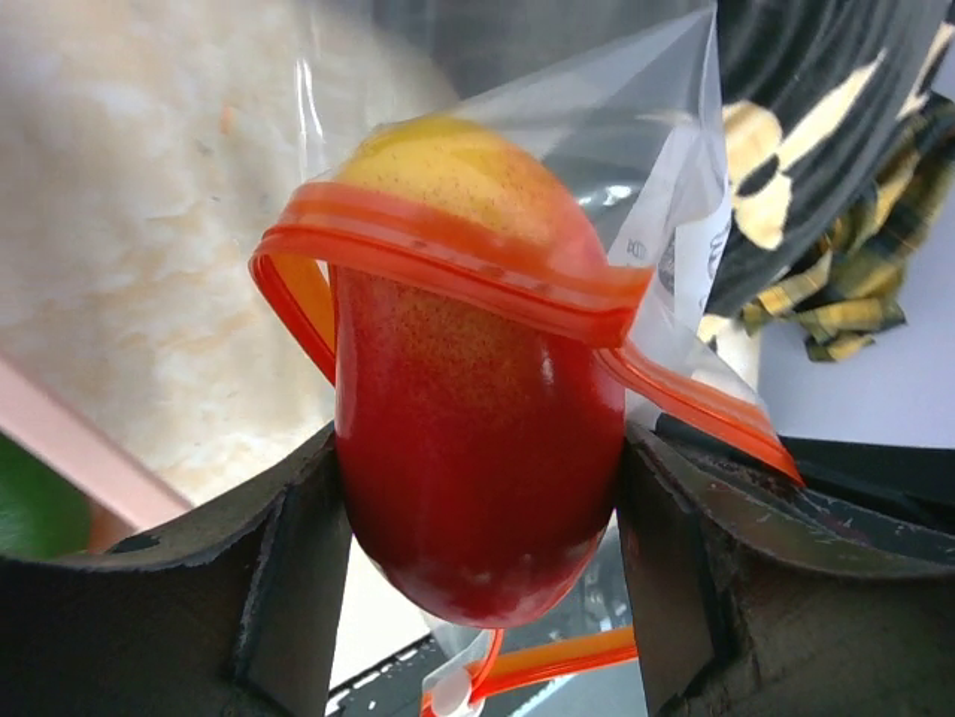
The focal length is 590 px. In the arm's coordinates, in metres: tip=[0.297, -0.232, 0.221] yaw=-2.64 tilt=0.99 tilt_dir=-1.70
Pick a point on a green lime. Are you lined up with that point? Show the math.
Green lime: pixel (45, 514)
Going straight down, the gripper lands at: (231, 359)
Gap right in the image: about -0.087 m
Gap up in the image: about -0.045 m
Image right, in the arm's axes = (cos(yaw), sin(yaw)) = (cos(-2.64), sin(-2.64)) = (-0.877, -0.481)
Image up, in the arm's axes = (-sin(yaw), cos(yaw)) = (0.481, -0.877)
Move = gap right * image right + gap up * image up = -0.087 * (-0.877, -0.481) + (-0.045) * (0.481, -0.877) = (0.055, 0.081) m
New position = tip + move = (0.297, -0.232) + (0.055, 0.081) = (0.352, -0.151) m
Distance to move = sqrt(0.055^2 + 0.081^2) = 0.098 m
Lined up (within 0.02 m)? 0.098 >= 0.02, so no
